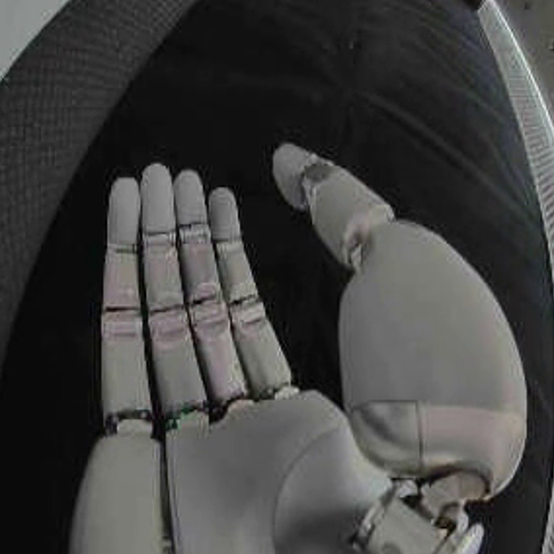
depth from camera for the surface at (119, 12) 6.8 inches.
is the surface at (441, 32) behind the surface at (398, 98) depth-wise Yes.
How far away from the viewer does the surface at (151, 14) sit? 8.6 inches.
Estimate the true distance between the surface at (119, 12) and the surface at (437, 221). 36.4 inches.
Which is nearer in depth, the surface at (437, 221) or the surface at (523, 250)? The surface at (437, 221).
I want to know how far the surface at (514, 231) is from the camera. 35.3 inches.
